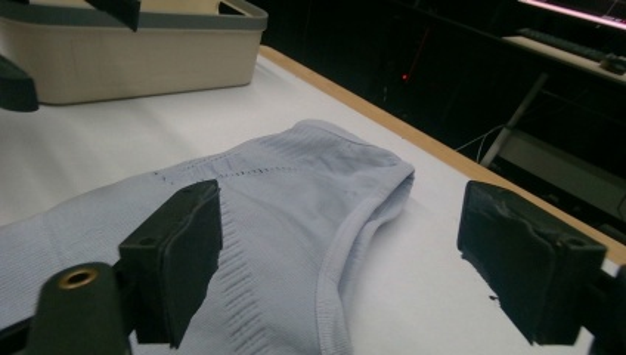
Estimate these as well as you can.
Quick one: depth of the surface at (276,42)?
Approximately 150.0 cm.
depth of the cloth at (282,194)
Approximately 21.2 cm.
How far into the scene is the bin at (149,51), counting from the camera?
Approximately 31.7 cm.
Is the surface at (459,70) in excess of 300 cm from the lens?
No.
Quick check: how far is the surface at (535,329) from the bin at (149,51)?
Approximately 36.1 cm.
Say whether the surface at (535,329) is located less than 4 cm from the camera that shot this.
No.
